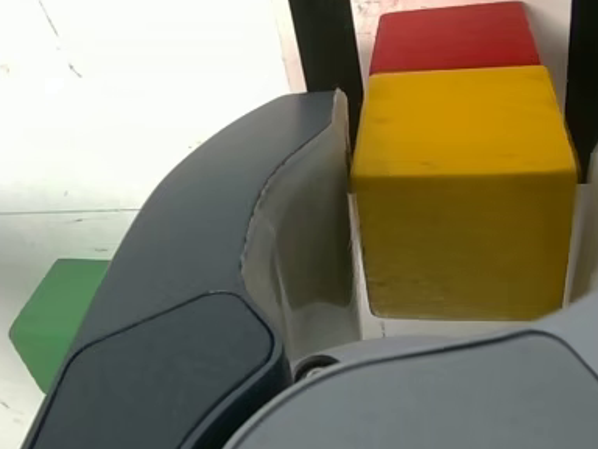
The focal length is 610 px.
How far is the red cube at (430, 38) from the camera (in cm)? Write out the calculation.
True size ≈ 4.0 cm
Edge pixels: (374, 41), (531, 33)
Size in the image = √((531 - 374)² + (41 - 33)²) = 157 px
Distance = focal length × true size / size in the image = 610 × 4.0 / 157 = 15.5 cm
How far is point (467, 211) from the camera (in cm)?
11.1
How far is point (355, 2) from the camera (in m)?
0.17
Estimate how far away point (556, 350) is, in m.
0.06
